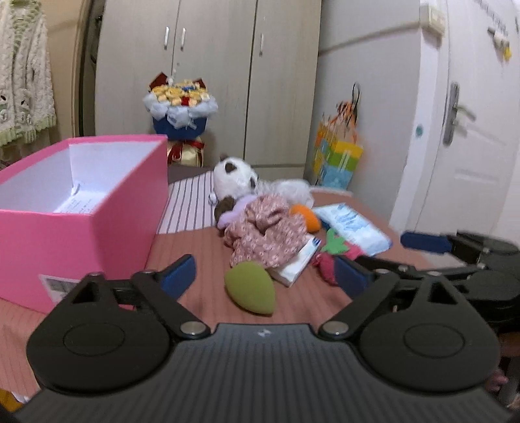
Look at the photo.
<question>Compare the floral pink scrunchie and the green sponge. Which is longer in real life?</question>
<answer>the floral pink scrunchie</answer>
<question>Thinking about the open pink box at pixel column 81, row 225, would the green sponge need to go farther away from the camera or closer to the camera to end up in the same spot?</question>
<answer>closer</answer>
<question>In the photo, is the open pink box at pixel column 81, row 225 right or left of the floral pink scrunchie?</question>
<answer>left</answer>
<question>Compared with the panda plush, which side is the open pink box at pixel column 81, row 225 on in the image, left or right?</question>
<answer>left</answer>
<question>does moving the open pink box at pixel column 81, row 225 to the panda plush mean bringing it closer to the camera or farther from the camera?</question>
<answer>farther</answer>
